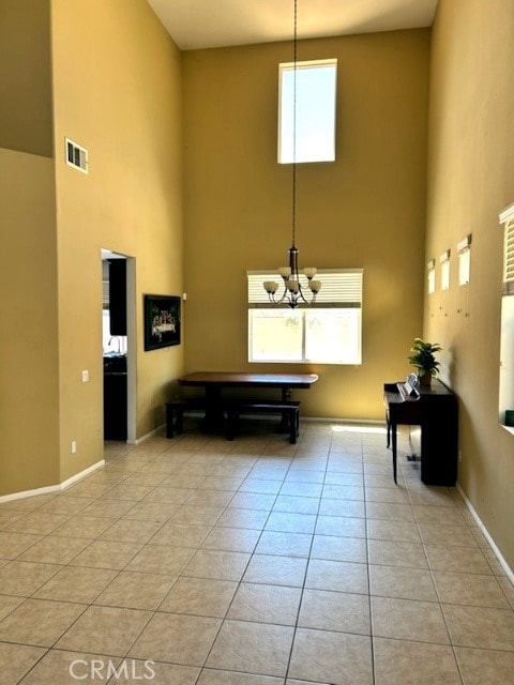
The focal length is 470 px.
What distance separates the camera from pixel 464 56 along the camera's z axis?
4.56 meters

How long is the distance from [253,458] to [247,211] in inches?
153

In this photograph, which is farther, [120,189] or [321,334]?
[321,334]

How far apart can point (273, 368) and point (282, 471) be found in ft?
8.41

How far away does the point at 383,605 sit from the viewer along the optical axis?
2.70 meters

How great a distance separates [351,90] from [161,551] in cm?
675

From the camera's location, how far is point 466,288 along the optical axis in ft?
13.9

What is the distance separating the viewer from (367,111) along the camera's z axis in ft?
23.0

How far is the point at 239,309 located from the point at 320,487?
3627 millimetres

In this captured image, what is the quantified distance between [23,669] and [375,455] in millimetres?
4289

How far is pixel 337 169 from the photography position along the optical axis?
23.4 feet

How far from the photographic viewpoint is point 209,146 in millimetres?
7477

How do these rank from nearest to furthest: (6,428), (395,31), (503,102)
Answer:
(503,102) → (6,428) → (395,31)

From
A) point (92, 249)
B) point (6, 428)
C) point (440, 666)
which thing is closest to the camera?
point (440, 666)

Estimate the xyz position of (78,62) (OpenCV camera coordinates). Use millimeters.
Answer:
(-1785, -2804, 4723)

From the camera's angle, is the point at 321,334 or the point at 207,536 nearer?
the point at 207,536

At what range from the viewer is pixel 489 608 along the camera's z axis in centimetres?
267

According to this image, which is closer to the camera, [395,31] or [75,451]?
[75,451]

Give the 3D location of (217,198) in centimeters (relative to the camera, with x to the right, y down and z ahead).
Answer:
(-62, -228, 748)

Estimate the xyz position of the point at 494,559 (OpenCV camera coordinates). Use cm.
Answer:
(162, 148, 321)

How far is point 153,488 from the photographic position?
457 centimetres

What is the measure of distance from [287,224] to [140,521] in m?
4.98

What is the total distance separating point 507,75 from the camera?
10.5ft
